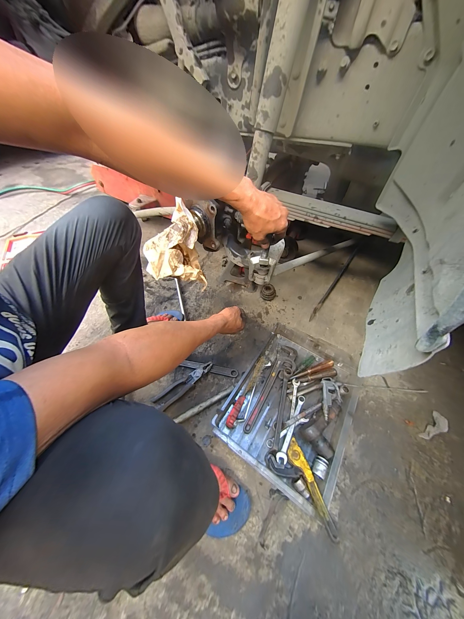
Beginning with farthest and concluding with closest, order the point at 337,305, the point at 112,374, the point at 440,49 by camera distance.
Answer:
the point at 337,305, the point at 440,49, the point at 112,374

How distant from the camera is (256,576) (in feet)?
1.393

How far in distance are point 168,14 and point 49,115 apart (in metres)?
0.543

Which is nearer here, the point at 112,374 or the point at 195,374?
the point at 112,374

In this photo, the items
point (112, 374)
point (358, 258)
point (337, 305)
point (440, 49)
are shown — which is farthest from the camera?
point (358, 258)

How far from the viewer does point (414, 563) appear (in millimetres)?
441

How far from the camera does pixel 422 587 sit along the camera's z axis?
0.419 m

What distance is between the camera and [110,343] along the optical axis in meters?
0.265

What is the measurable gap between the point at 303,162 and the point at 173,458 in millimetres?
1323

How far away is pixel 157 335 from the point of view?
315 millimetres

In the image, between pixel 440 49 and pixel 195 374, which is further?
pixel 195 374

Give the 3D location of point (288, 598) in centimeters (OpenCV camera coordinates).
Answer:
(11.5, 59.2, 40.7)

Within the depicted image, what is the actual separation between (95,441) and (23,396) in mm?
74

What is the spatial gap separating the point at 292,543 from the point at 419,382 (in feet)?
2.067

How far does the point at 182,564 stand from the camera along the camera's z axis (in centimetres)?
43.0

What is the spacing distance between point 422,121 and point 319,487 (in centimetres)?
85.6

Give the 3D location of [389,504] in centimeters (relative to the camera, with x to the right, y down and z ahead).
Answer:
(39.6, 49.0, 49.9)

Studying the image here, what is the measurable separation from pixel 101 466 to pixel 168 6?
0.858 m

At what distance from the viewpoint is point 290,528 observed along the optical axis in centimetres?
46.8

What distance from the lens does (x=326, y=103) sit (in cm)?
45.6

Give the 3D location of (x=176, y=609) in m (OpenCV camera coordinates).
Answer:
(-0.110, 0.596, 0.395)

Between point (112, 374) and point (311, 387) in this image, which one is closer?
point (112, 374)

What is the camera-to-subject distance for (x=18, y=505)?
140mm
